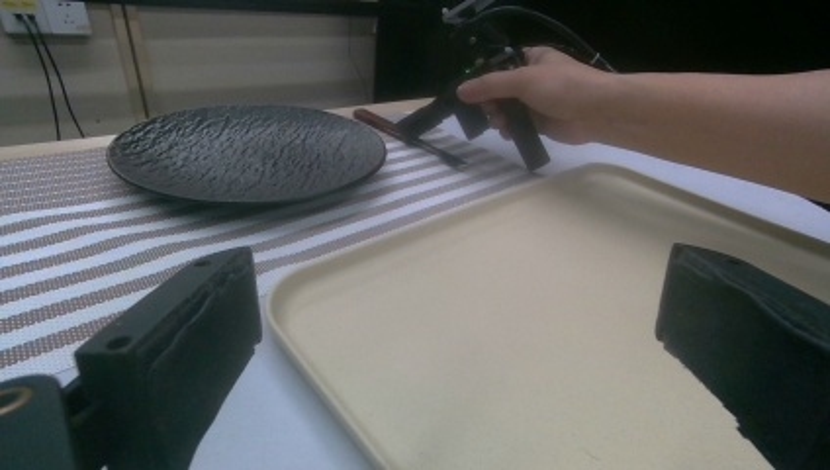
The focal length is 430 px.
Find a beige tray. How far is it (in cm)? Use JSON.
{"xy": [464, 331], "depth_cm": 22.0}
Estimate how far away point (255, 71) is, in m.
1.489
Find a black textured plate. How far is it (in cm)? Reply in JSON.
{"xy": [218, 153], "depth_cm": 35.9}
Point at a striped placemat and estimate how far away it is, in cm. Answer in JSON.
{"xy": [98, 239], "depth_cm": 25.3}
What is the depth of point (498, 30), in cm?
37.0
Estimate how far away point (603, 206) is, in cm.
36.8
